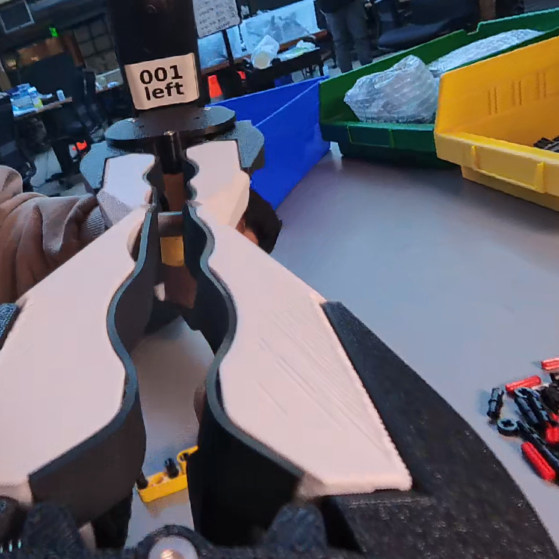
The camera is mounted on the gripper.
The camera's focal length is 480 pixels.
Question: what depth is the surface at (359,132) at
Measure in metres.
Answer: 0.612

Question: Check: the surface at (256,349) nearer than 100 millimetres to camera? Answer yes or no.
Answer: yes

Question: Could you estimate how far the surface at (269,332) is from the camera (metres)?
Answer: 0.090

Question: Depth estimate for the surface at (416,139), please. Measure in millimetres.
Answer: 538

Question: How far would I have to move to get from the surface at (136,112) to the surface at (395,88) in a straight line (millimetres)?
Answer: 341

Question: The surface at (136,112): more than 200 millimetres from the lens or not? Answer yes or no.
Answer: yes

